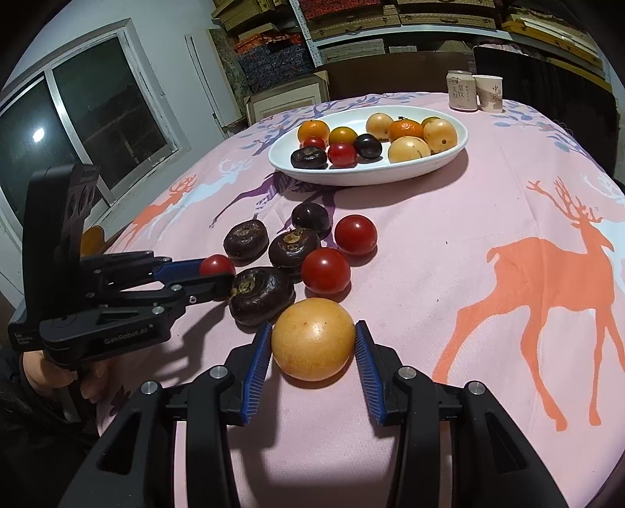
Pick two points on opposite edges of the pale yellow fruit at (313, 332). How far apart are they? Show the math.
Actual span ≈ 4.1 cm
Endpoints: (313, 297), (313, 381)
Span in pixels = 381 - 297 = 84 px
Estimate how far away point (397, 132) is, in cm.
23.0
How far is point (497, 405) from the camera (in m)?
0.051
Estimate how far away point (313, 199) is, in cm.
23.3
